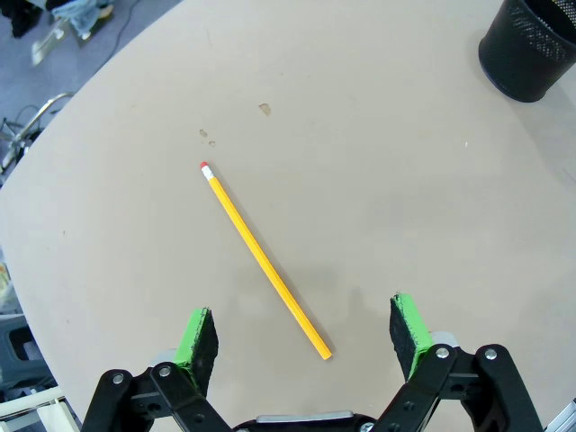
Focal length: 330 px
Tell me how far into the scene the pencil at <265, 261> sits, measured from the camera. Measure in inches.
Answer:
9.7
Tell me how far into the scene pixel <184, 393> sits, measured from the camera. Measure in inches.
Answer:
3.3
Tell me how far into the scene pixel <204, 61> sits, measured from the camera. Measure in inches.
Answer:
11.0
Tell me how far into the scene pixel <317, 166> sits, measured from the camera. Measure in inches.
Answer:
9.9
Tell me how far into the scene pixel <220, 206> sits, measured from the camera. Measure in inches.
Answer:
10.3
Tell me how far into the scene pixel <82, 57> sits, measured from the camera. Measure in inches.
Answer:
52.7
